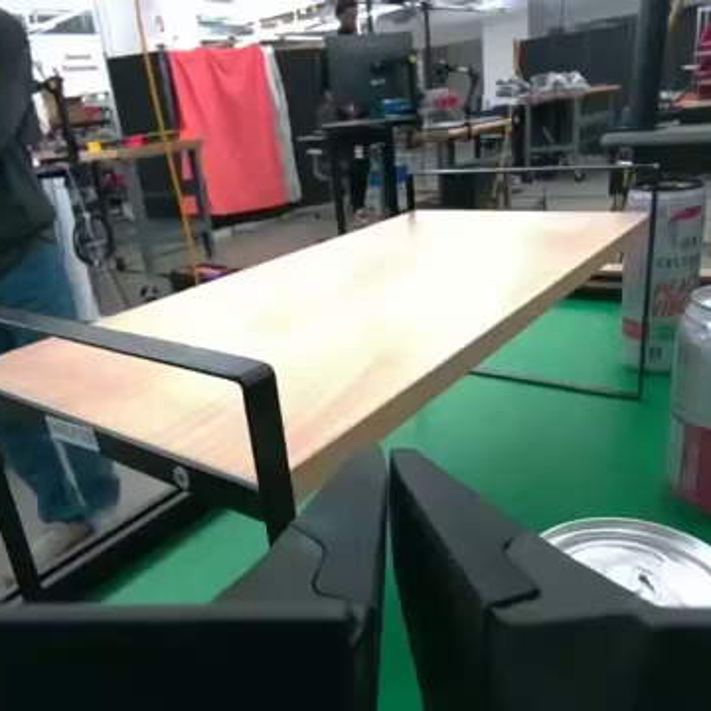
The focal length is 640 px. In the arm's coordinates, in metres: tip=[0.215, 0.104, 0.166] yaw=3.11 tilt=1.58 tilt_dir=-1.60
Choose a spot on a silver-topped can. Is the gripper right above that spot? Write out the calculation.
Silver-topped can: pixel (658, 561)
Spot straight below the gripper: below the image
Offset right in the image ≈ 0.142 m
Offset up in the image ≈ 0.177 m
Image right, in the arm's axes = (cos(yaw), sin(yaw)) = (cos(3.11), sin(3.11)) = (-1.000, 0.032)
Image up, in the arm's axes = (-sin(yaw), cos(yaw)) = (-0.032, -1.000)
Move = offset right × image right + offset up × image up = 0.142 × (-1.000, 0.032) + 0.177 × (-0.032, -1.000) = (-0.148, -0.172) m
Goal = tip + move = (0.215, 0.104) + (-0.148, -0.172) = (0.067, -0.068) m
Distance to move = √((-0.148)² + (-0.172)²) = 0.227 m
Lined up (within 0.02 m)? 0.227 ≥ 0.02, so no
